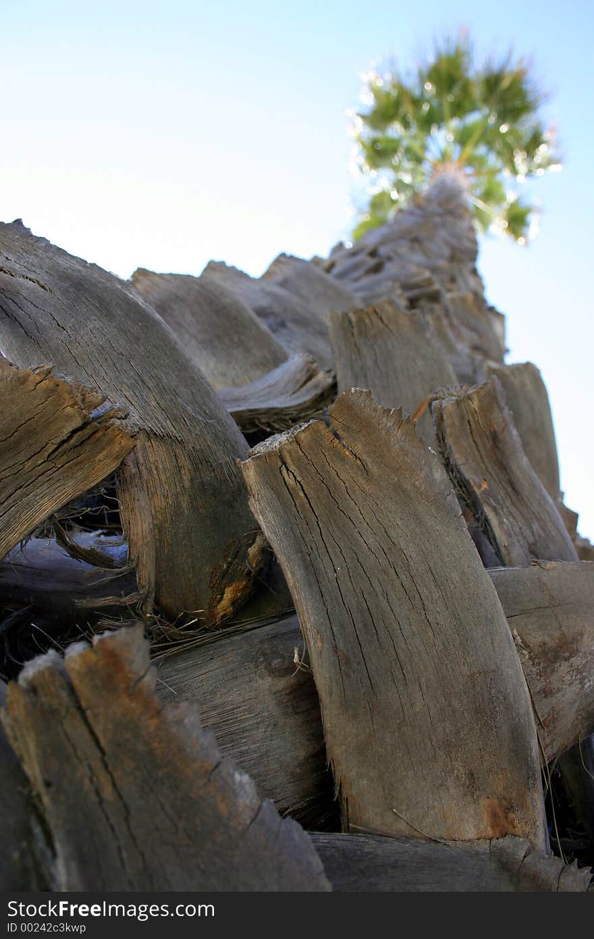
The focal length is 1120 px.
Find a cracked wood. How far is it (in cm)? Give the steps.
Position in the image: (399, 632)
Endpoints: (321, 421), (475, 835)
Span in pixels = √((475 − 321)² + (835 − 421)²) = 442 px
Actual span ≈ 15.0 cm
Distance = focal length × actual span ÷ span in pixels = 1120 × 15.0 ÷ 442 = 38.0 cm
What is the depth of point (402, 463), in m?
0.408
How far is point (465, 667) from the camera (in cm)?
37.9
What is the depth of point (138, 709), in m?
0.320
